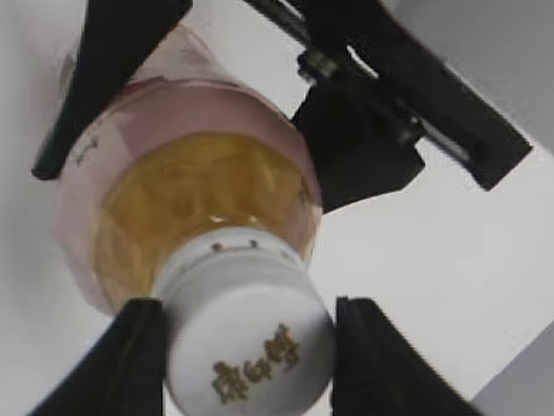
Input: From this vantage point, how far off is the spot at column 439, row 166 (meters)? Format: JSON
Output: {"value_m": 0.500}
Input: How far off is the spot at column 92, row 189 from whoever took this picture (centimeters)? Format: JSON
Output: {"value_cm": 16.5}
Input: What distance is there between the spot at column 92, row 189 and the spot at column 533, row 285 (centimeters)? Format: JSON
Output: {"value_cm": 54.5}
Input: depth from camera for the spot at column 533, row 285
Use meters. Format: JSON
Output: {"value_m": 0.632}
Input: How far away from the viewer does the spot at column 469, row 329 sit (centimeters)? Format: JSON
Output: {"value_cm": 57.6}
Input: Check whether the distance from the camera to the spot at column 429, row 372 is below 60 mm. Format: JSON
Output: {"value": false}
